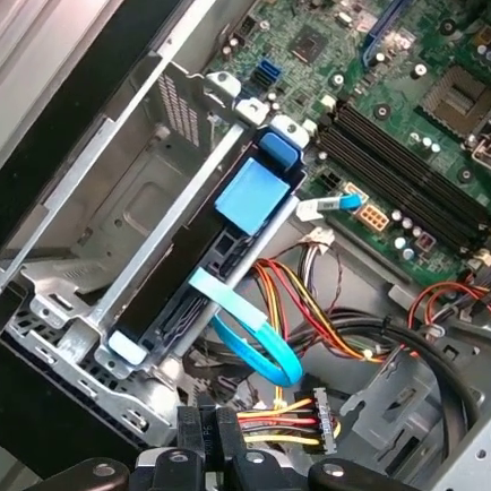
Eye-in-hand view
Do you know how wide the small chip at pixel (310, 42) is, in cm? 2.0 centimetres
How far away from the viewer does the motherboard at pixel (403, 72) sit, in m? 0.316 metres
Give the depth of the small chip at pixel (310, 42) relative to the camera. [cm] 31.7 centimetres
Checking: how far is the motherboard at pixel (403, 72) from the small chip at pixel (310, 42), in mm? 70 millimetres
